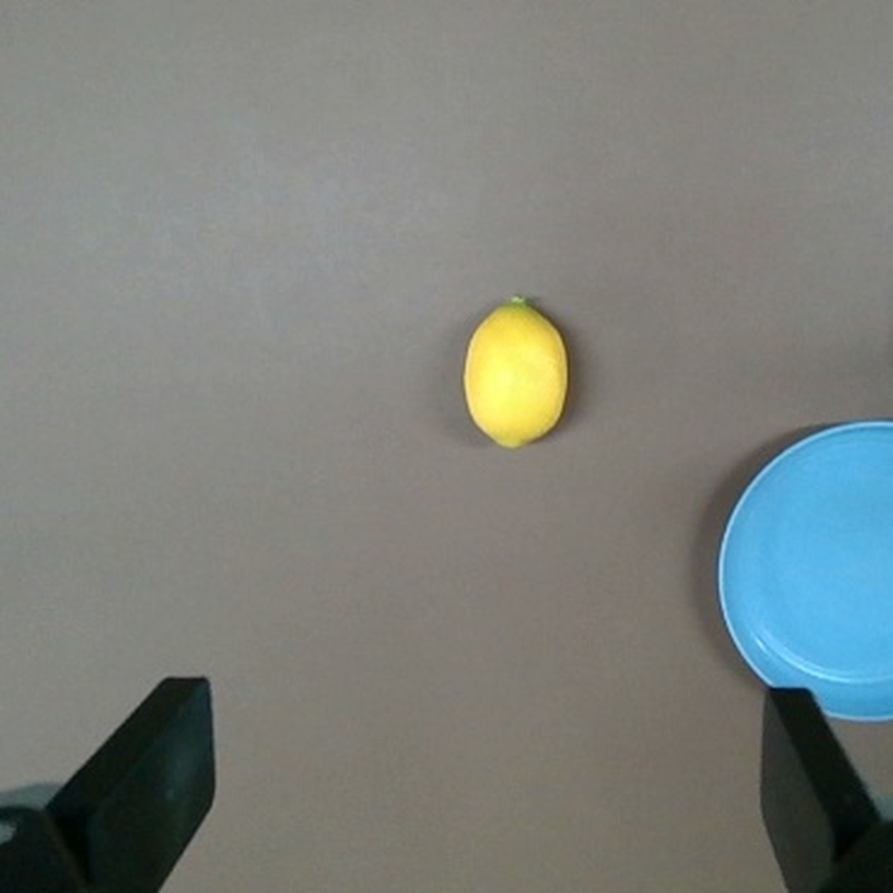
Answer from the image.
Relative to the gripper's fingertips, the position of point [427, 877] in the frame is lower.
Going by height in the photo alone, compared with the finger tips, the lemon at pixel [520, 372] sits higher.
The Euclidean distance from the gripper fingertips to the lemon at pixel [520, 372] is 15 in.
